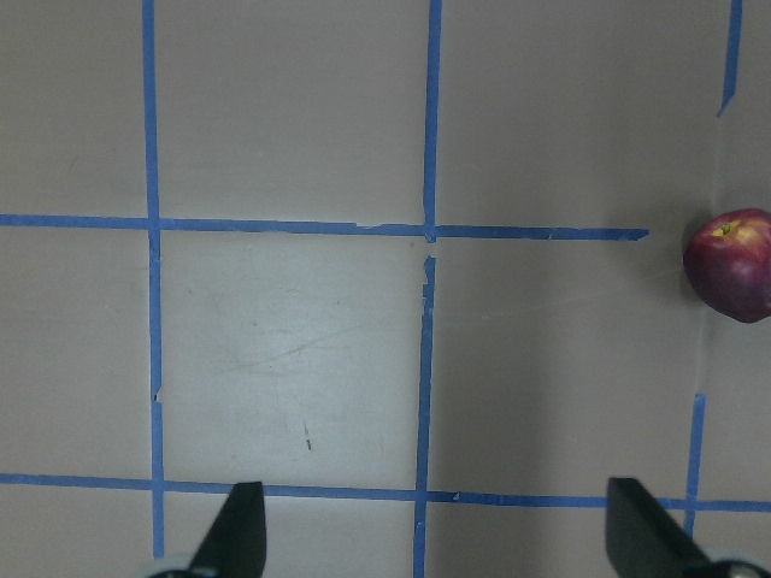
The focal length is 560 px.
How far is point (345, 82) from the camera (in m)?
0.466
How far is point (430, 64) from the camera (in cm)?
46.2
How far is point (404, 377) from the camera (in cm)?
49.3
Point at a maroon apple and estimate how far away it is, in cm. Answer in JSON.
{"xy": [727, 258], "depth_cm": 41.2}
